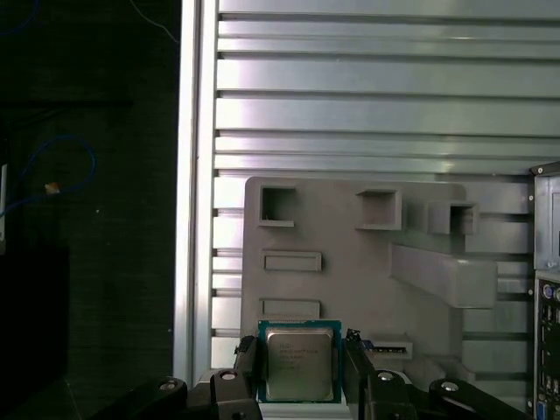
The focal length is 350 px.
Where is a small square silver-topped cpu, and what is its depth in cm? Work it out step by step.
Location: (300, 352)
Edge pixels: (299, 328), (299, 401)
Apparent size = 401 − 328 = 73 px
True size ≈ 2.9 cm
Distance from the camera = focal length × true size ÷ apparent size = 350 × 2.9 ÷ 73 = 13.9 cm
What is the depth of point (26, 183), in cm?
120.4
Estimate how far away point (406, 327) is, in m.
0.34
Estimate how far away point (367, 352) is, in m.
0.32
